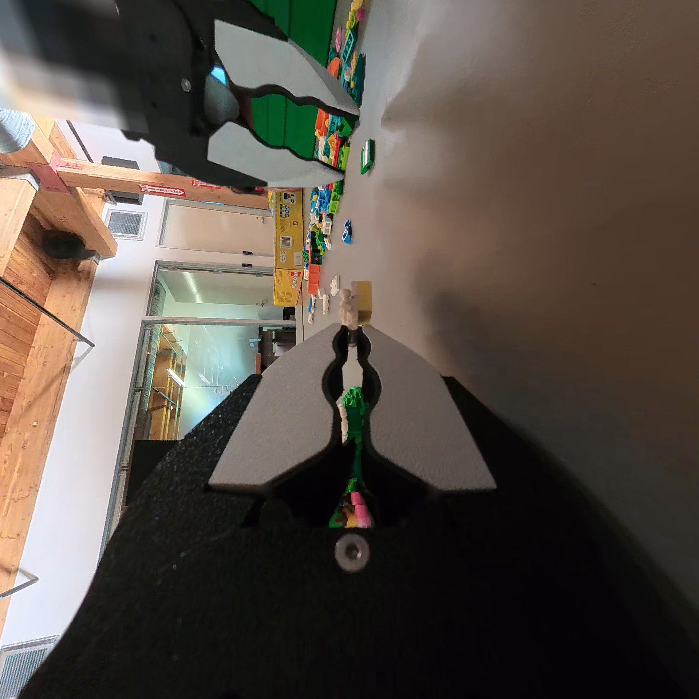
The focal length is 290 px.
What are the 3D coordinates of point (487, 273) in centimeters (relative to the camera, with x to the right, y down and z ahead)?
(4.7, -2.6, 9.9)

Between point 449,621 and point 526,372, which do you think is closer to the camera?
point 449,621

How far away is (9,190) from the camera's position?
9.074ft

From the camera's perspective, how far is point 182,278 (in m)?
4.60

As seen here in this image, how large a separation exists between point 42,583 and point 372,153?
4.54 meters

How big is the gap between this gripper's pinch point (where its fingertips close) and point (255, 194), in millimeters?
3937

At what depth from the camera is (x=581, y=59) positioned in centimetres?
6.9

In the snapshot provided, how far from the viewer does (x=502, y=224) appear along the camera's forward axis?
0.09m

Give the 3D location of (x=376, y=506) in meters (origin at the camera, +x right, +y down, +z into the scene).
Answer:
(0.018, 0.104, 0.194)

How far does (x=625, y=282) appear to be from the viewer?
2.38 inches

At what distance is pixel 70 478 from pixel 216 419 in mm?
4432

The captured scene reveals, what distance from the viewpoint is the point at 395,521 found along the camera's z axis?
0.17 meters

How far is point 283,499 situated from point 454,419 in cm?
4.8

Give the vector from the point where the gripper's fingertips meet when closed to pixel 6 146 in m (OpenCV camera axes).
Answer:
(-2.522, -1.484, 2.014)

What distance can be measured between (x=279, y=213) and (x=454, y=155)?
1.974ft

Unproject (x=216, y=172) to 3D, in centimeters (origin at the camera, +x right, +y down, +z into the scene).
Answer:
(-9.1, -12.1, 20.0)

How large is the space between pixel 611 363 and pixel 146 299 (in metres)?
4.90

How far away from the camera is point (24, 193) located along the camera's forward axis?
281.8 centimetres

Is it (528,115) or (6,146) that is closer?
(528,115)

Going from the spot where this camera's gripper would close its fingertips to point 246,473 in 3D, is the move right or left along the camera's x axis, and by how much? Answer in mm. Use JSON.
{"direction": "left", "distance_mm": 24}

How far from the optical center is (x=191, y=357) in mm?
3980

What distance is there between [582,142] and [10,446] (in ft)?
15.51

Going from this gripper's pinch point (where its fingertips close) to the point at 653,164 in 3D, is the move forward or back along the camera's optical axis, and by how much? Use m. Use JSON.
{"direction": "back", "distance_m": 0.088}

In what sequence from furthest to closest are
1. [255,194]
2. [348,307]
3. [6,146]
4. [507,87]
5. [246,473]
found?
[255,194] → [6,146] → [348,307] → [507,87] → [246,473]

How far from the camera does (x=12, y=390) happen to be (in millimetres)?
3150

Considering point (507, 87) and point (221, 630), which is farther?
point (507, 87)

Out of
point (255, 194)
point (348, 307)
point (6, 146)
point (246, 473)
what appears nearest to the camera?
point (246, 473)
